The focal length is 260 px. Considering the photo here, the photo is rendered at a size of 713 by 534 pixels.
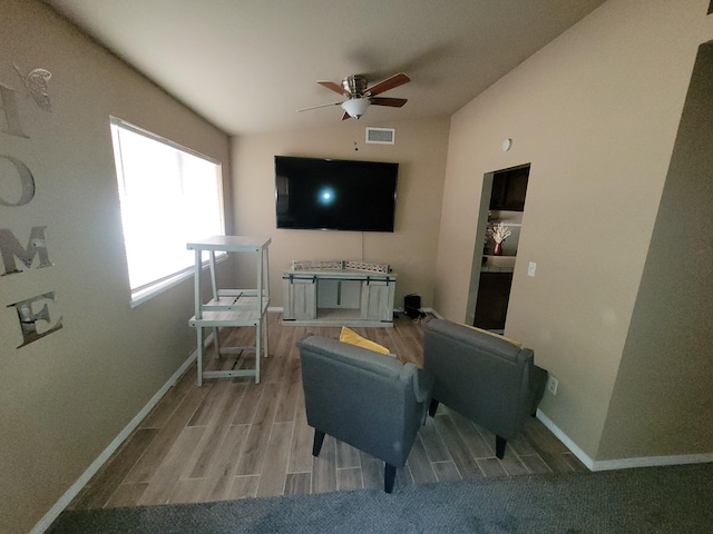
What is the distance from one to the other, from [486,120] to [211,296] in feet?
12.0

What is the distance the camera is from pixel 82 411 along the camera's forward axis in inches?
58.1

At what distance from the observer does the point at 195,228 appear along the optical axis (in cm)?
295

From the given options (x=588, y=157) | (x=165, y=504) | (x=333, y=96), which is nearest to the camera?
(x=165, y=504)

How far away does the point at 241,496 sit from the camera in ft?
4.72

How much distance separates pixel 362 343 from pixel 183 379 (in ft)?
6.19

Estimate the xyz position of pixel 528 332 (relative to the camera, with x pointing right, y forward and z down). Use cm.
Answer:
(144, 221, 55)

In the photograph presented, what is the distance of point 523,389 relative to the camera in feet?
4.95

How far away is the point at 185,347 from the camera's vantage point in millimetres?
2561

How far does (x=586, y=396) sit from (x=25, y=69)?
3.47m

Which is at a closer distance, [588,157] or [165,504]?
[165,504]

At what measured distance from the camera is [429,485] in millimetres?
1536

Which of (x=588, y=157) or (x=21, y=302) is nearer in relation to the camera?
(x=21, y=302)

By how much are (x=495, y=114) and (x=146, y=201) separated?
10.8 feet

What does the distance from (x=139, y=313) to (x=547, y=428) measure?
3.15 m

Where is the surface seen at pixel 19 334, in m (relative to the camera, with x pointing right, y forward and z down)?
(-1.50, 1.17, 0.30)

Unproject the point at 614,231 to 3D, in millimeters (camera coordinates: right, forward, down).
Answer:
(1507, 1540, -205)

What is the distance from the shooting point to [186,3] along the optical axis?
1314 mm

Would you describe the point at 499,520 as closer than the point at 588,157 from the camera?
Yes

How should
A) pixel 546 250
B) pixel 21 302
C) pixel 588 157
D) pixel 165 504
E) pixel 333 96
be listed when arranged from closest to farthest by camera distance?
pixel 21 302
pixel 165 504
pixel 588 157
pixel 546 250
pixel 333 96

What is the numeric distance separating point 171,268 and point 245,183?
1793 millimetres

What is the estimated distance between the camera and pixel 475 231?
299 centimetres

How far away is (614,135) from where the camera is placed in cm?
153
